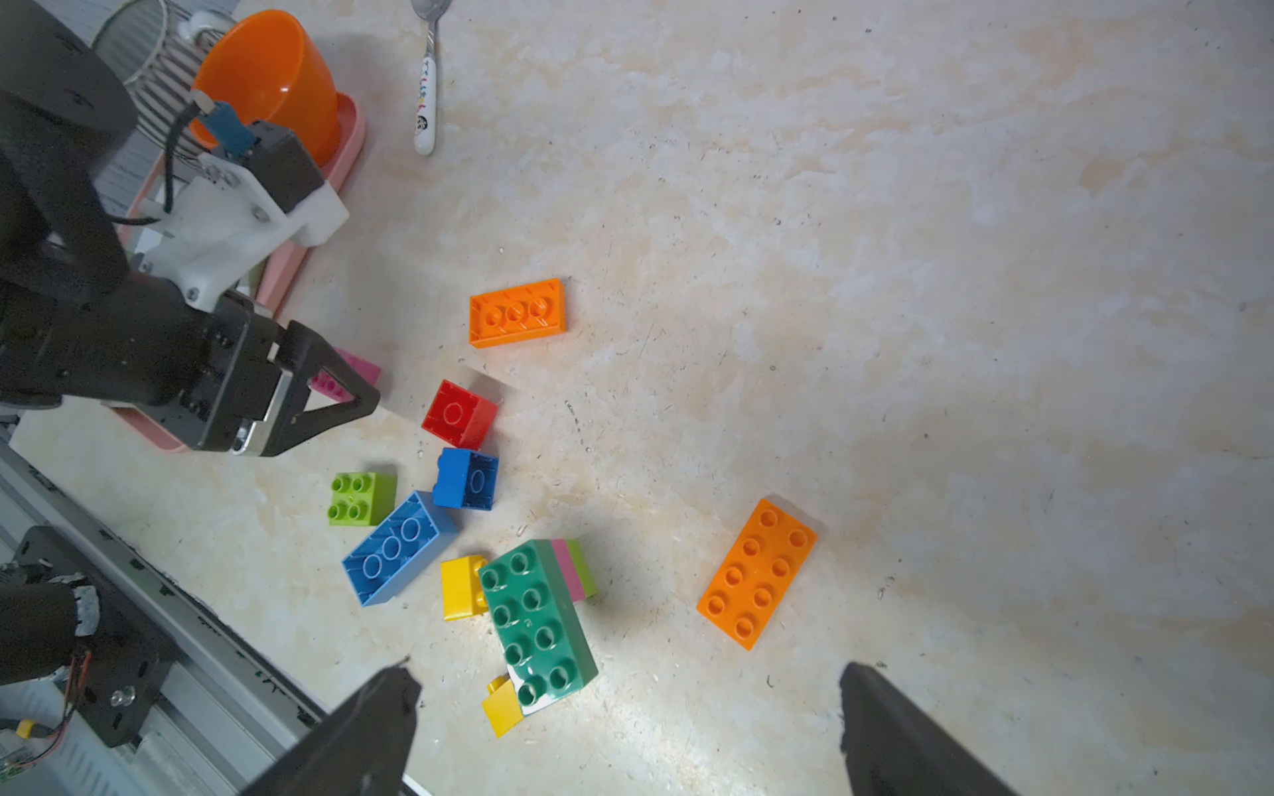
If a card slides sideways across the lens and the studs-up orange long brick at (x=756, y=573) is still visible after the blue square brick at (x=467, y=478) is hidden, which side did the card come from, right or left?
left

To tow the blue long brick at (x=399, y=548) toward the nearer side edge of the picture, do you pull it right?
no

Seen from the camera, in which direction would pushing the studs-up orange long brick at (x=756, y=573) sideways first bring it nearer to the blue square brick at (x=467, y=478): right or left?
left

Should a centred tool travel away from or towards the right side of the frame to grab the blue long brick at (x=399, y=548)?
away from

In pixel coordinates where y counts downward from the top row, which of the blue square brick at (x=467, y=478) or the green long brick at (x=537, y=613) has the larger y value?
the green long brick

